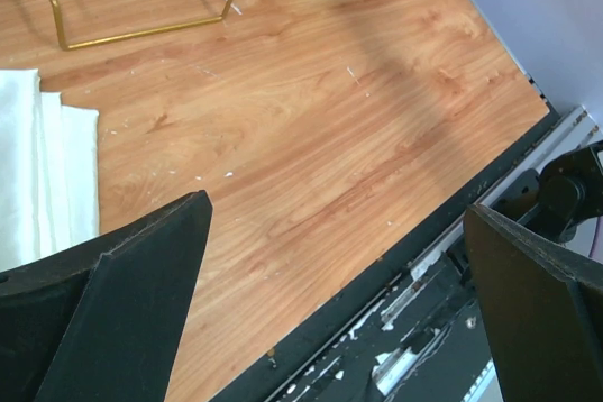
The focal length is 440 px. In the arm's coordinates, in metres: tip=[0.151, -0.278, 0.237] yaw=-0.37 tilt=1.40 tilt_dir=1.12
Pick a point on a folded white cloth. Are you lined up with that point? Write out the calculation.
Folded white cloth: pixel (17, 163)
Going straight down, the gripper lands at: (199, 308)
Gap right in the image ~ -0.139 m
Gap up in the image ~ 0.073 m
Image right, in the arm's axes = (cos(yaw), sin(yaw)) = (cos(-0.37), sin(-0.37)) = (0.932, -0.362)
Image up, in the arm's axes = (-sin(yaw), cos(yaw)) = (0.362, 0.932)
Move = gap right * image right + gap up * image up = -0.139 * (0.932, -0.362) + 0.073 * (0.362, 0.932) = (-0.103, 0.118) m
New position = tip + move = (0.151, -0.278) + (-0.103, 0.118) = (0.048, -0.160) m
Length of the move = sqrt((-0.103)**2 + 0.118**2) = 0.157 m
Lined up (within 0.02 m)? 0.157 >= 0.02, so no
